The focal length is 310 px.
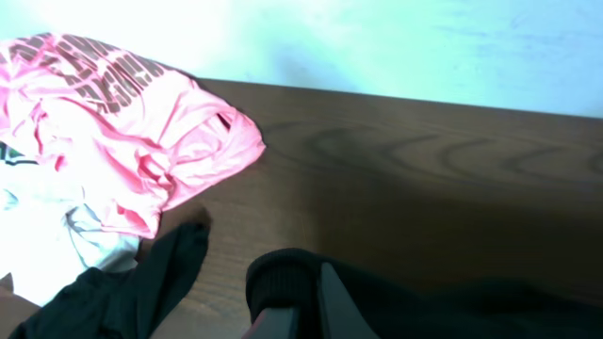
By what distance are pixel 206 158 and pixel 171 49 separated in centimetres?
17.4

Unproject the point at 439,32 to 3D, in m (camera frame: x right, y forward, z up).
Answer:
(0.173, 0.388, 0.176)

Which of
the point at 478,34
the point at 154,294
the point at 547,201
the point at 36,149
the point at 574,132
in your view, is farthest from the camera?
the point at 574,132

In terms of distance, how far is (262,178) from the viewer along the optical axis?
44.3 cm

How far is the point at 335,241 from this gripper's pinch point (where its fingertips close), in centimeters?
32.5

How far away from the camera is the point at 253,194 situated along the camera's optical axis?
1.418ft

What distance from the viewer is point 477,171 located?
0.463 metres

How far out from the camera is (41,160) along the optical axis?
1.345 feet

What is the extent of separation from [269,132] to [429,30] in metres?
0.258

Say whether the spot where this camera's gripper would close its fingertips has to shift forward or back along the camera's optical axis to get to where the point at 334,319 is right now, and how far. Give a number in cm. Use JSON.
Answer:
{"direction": "back", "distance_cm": 3.3}

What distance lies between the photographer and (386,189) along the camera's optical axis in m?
0.444

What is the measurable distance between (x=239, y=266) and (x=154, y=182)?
0.159m

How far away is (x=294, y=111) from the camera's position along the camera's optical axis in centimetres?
49.0

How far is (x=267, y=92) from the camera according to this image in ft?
1.647

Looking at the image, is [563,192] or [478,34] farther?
[563,192]

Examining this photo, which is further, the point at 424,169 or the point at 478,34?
the point at 424,169

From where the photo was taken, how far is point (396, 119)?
49.4 centimetres

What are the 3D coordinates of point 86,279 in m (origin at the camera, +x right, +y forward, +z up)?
(-0.228, 0.317, -0.115)

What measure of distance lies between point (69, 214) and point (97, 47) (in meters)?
0.245

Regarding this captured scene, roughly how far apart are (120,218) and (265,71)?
293 mm

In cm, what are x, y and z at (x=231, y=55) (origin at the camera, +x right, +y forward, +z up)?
(-10.8, 45.5, 17.1)

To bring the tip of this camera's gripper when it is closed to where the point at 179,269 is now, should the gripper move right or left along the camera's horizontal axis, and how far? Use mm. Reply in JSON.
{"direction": "left", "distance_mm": 145}

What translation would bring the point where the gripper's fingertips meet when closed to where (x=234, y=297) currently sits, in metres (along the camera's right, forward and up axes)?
(-0.086, 0.283, -0.124)

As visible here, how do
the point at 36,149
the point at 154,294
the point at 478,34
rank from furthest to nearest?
the point at 36,149, the point at 478,34, the point at 154,294

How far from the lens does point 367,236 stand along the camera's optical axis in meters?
0.416

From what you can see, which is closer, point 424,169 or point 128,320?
point 128,320

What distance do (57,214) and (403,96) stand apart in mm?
520
